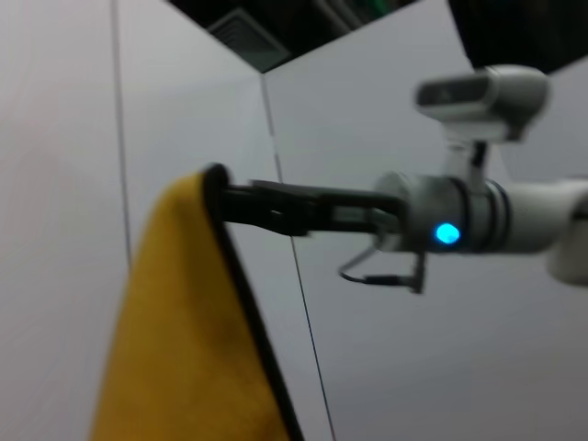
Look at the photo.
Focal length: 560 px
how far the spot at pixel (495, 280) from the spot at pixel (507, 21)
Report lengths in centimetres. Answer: 278.5 cm
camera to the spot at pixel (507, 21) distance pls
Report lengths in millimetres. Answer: 3111 mm
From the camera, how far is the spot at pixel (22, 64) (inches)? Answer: 25.3 in
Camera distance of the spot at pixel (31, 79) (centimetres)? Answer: 64.7 cm
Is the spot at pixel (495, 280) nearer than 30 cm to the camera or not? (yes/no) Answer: no
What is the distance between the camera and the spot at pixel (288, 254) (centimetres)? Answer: 91.7 cm
